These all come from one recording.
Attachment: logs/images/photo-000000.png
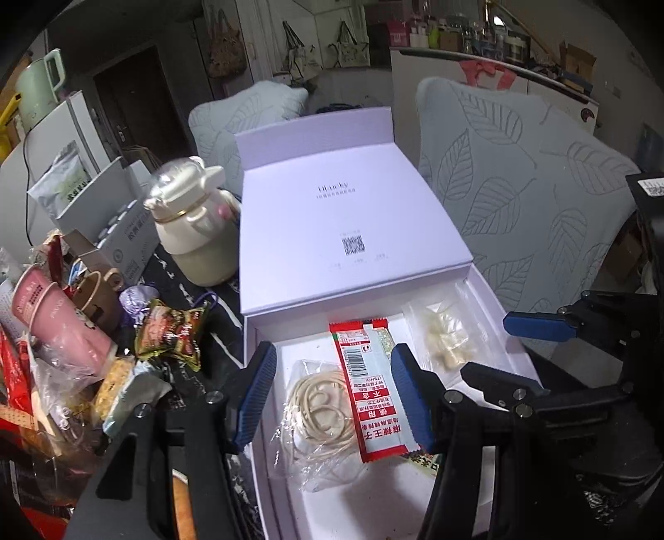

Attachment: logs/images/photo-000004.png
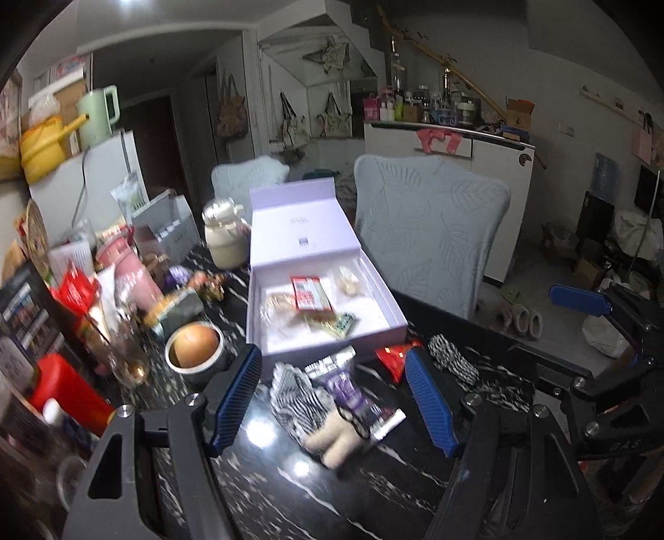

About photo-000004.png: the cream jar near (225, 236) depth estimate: 52.5 cm
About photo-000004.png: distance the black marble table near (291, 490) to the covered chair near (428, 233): 63.4 cm
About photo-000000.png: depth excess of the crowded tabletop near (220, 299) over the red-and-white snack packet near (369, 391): 12.6 cm
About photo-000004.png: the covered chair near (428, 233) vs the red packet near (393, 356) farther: the covered chair
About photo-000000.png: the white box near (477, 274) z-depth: 21.1 cm
